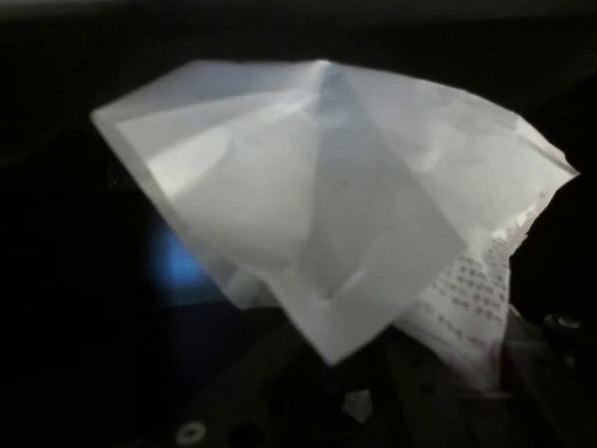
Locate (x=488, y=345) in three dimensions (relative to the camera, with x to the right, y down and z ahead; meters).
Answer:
(0.045, 0.029, 0.105)

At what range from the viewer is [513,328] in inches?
4.43

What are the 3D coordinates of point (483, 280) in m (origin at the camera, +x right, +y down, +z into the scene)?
(0.047, 0.015, 0.113)

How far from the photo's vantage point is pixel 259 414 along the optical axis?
0.280 feet

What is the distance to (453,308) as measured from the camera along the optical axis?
4.33 inches

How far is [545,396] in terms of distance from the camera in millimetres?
82

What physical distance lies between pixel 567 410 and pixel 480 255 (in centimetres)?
4.7

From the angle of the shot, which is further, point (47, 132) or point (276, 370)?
point (47, 132)

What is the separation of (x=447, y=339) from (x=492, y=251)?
28 millimetres

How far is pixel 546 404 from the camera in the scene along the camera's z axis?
80 millimetres

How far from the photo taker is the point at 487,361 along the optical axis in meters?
0.104

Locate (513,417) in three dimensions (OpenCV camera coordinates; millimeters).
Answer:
(41, 37, 84)

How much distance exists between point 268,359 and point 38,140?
0.314 meters

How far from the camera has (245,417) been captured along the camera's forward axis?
0.085 metres

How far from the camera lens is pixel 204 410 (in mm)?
87

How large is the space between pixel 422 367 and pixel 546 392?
0.024 metres

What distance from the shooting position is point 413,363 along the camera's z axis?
0.322ft

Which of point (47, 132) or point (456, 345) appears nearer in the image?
point (456, 345)
